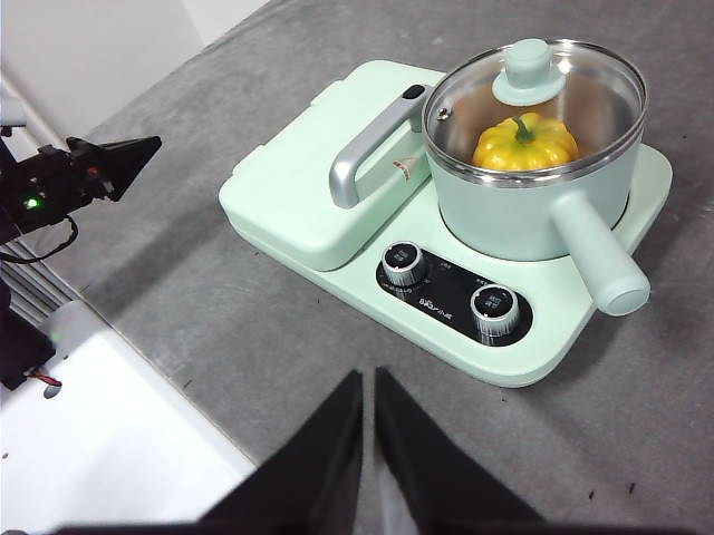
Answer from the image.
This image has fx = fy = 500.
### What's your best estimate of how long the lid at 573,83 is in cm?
15.1

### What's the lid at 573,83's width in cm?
9.6

